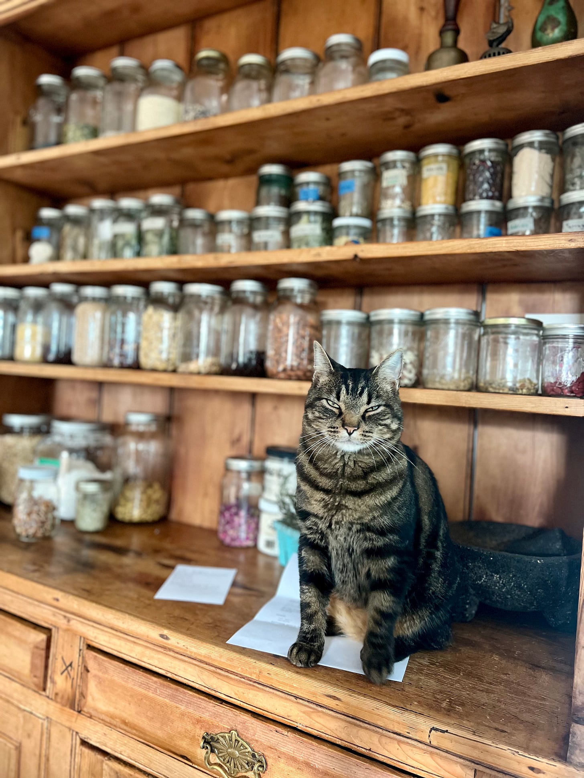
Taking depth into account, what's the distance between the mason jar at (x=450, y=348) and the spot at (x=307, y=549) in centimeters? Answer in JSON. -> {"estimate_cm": 36.7}
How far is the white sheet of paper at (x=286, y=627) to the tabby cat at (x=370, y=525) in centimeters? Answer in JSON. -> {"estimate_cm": 20.9}
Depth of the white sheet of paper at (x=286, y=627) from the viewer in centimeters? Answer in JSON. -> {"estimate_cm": 96.4}
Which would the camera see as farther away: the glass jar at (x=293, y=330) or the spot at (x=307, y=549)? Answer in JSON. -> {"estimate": "glass jar at (x=293, y=330)"}
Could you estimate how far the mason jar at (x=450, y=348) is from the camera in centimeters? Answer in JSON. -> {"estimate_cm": 105.8}
